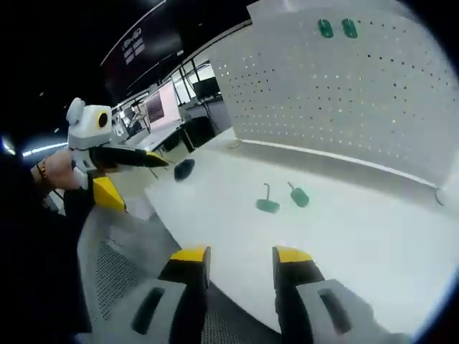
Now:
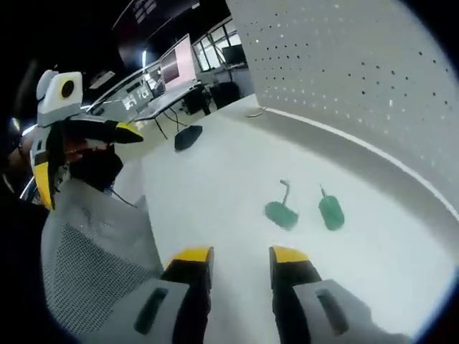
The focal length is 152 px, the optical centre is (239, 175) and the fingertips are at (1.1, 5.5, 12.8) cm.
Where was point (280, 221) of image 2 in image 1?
[267, 209]
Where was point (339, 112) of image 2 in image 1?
[303, 135]
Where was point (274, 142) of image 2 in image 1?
[254, 164]
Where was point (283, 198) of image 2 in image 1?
[267, 194]
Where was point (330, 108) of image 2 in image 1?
[299, 134]
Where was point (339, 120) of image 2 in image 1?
[306, 141]
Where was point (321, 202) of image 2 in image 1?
[292, 193]
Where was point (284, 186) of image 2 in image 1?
[266, 186]
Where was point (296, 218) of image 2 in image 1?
[278, 206]
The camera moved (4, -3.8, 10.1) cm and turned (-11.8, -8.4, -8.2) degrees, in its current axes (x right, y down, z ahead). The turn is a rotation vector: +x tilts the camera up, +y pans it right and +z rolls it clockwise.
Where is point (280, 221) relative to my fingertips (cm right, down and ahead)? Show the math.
In image 1: (267, 209)
Lens distortion: small
Without the rotation = (267, 209) rotated by (11.8, 8.4, 8.2) degrees = (287, 183)
Shift in y = 183 - 221 = -38 px
Pixels from centre = 183 - 175 = 8 px
Depth = (focal length * move down - pixels from centre * move ahead) / shift = (152 * (-3.8) - 8 * 10.1) / (-38) = (-577.6 - 80.8) / (-38) = -658.4 / (-38) = 17.3 cm
Right of the camera: about 4.9 cm
Down from the camera: about 5.6 cm
Offset = (right, down, depth) - fingertips = (4.9, 5.6, 17.3) - (1.1, 5.5, 12.8) = (3.8, 0.1, 4.5) cm
Between the fingers? no
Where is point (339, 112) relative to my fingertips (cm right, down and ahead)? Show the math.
In image 1: (303, 135)
Lens distortion: too large to triangulate
Estimated depth: about 22.0 cm
Right of the camera: about 18.7 cm
Down from the camera: about -11.7 cm
Offset = (right, down, depth) - fingertips = (18.7, -11.7, 22.0) - (1.1, 5.5, 12.8) = (17.6, -17.2, 9.2) cm
Between the fingers? no
